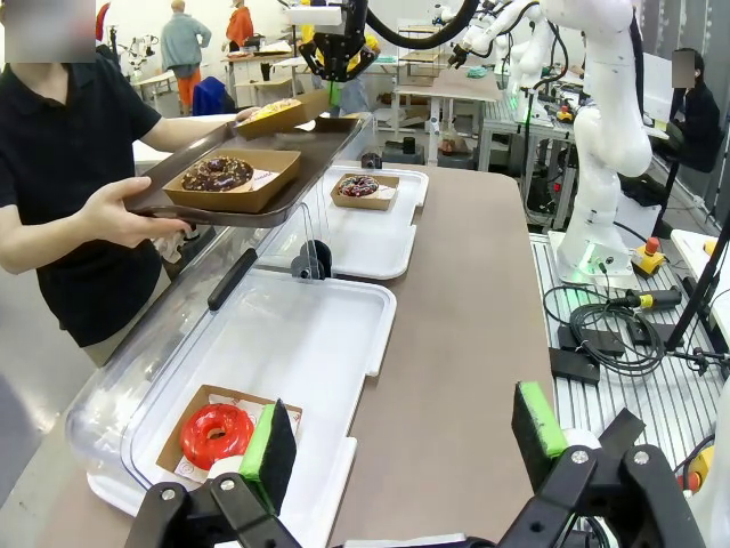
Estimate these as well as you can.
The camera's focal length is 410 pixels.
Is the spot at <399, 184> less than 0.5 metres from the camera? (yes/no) no
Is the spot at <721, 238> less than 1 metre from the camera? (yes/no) yes
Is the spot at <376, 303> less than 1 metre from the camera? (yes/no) yes
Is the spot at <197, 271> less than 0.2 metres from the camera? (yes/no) no
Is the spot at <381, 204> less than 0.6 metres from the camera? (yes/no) no
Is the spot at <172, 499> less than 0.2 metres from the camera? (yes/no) yes
